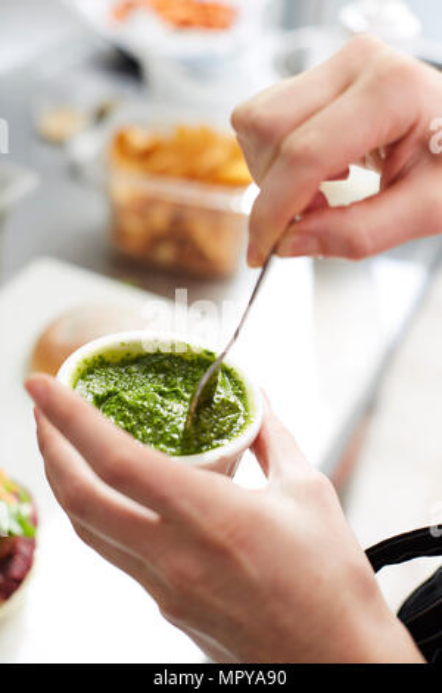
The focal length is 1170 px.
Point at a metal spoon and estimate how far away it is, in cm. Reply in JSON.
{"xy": [217, 364], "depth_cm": 44.4}
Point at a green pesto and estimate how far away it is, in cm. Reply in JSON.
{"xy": [165, 398], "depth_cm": 46.6}
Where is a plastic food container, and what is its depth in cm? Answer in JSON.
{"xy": [179, 196], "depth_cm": 83.2}
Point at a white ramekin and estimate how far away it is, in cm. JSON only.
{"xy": [161, 342], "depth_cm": 48.3}
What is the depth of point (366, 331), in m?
0.856
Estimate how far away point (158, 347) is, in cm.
48.3
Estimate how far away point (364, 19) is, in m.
0.818
